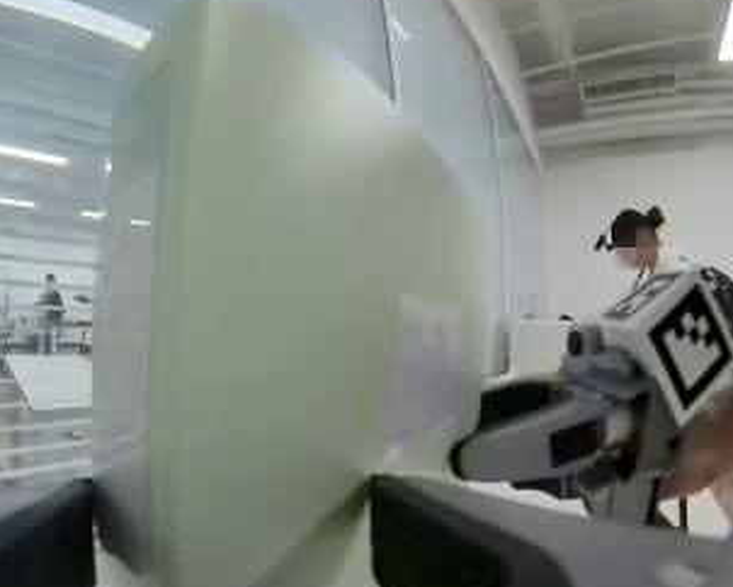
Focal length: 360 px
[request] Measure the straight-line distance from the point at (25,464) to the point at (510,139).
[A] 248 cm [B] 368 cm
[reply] [A]
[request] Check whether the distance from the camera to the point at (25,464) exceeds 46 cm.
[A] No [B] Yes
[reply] [A]
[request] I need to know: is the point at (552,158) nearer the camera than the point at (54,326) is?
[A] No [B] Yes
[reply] [A]
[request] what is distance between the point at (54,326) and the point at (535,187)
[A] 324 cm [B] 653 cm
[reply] [A]
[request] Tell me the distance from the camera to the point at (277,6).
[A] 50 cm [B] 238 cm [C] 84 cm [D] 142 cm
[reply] [A]
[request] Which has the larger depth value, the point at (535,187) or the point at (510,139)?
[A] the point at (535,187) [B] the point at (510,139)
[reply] [A]
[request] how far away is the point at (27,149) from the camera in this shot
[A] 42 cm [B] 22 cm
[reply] [B]
